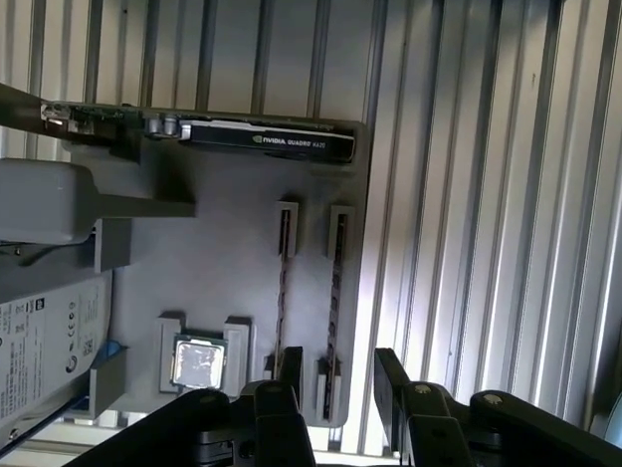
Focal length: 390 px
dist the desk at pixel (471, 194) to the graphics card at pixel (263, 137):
15.8 centimeters
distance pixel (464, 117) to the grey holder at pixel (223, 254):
19.1 centimeters
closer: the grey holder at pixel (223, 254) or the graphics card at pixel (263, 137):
the graphics card
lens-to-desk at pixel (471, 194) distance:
27.4 centimeters
